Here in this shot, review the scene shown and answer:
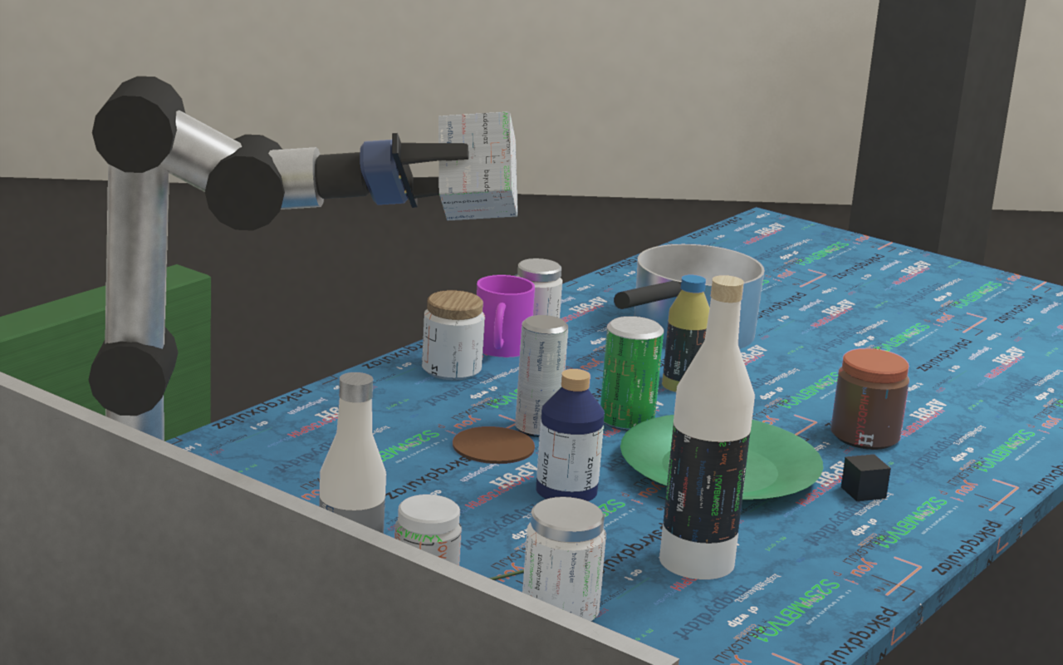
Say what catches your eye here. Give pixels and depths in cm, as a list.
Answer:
- coaster (493,445): 204.9 cm
- can (631,371): 209.0 cm

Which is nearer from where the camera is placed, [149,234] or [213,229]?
[149,234]

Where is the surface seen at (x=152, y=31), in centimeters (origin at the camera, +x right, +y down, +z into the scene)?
(-113.5, -90.1, 540.4)

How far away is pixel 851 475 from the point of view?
1.990m

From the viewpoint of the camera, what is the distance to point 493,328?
2303mm

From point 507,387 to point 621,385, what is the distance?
0.182 m

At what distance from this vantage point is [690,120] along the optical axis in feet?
18.653

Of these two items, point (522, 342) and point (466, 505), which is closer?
point (466, 505)

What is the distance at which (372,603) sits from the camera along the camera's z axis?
1489mm

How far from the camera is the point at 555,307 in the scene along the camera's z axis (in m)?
2.372

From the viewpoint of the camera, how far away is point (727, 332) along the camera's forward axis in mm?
1723

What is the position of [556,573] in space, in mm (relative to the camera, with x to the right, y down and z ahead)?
(23, 221, 1657)

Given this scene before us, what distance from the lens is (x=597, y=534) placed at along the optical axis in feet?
5.451

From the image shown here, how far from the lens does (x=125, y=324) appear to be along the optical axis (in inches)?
70.69

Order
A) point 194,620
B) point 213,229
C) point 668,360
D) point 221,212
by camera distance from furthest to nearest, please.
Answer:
point 213,229
point 668,360
point 221,212
point 194,620

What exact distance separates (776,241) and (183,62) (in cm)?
303.9

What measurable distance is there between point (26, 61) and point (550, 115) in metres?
1.590

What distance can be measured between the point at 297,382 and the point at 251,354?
0.665ft
